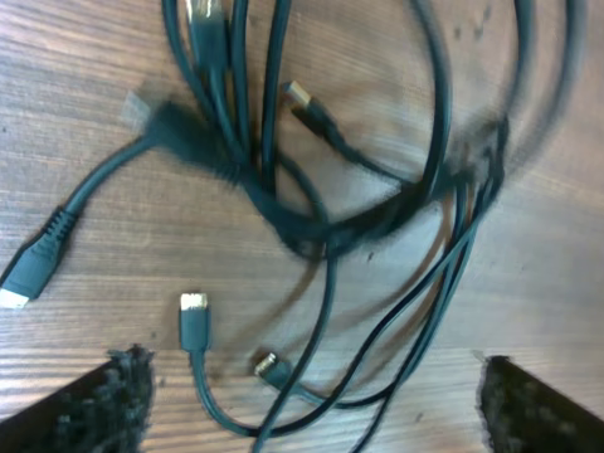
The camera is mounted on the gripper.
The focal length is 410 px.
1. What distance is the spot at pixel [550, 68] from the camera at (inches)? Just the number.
10.0
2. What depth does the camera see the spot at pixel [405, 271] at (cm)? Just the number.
25.5
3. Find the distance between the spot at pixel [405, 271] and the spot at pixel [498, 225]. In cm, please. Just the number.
8.1
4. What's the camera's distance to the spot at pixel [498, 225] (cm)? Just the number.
27.8
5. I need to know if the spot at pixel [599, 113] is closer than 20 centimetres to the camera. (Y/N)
N
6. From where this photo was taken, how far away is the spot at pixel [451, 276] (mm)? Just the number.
272
